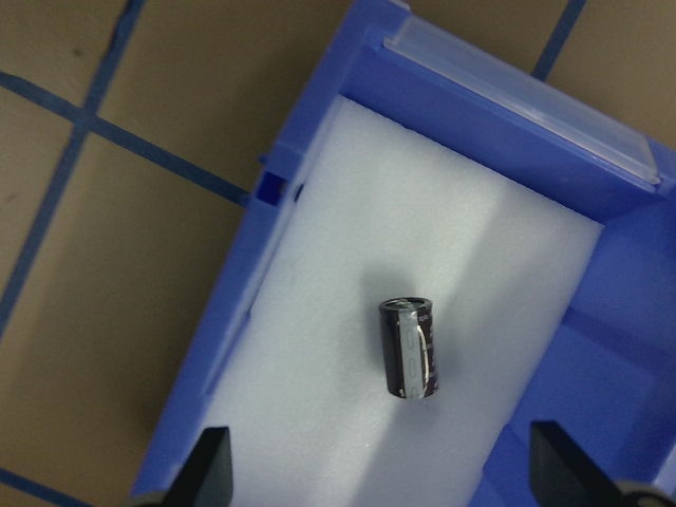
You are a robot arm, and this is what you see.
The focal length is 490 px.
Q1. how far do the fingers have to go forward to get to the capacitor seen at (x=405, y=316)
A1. That'd be 117 millimeters.

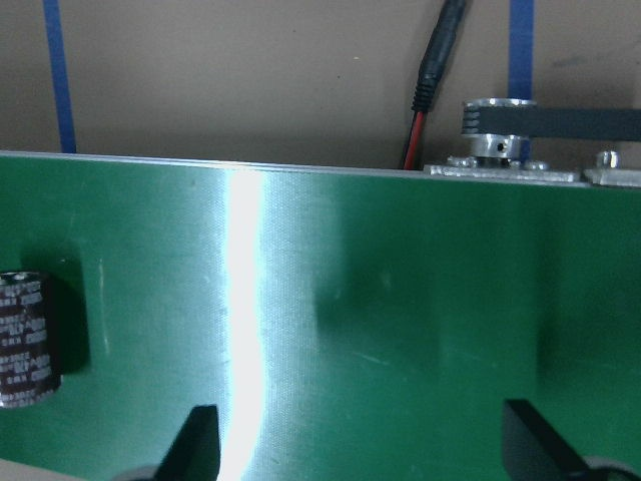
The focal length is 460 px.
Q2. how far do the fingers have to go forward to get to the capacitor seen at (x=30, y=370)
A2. That'd be 34 millimeters.

